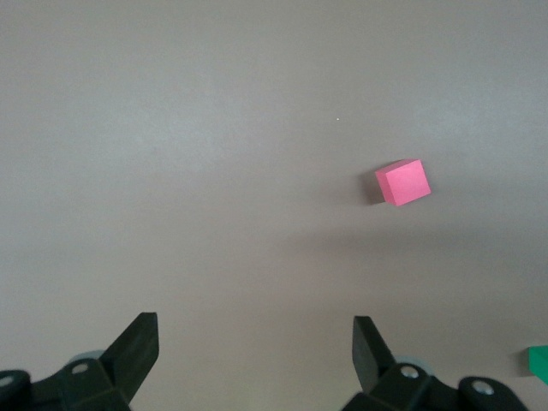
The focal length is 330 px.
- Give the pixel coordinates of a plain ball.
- no plain ball visible
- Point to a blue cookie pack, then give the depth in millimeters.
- not in this picture
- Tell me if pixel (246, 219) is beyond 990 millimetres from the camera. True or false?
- false
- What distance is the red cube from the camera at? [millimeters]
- 535 millimetres
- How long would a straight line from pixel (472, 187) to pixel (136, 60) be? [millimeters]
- 634 millimetres
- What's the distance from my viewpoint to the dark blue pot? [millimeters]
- can't see any dark blue pot
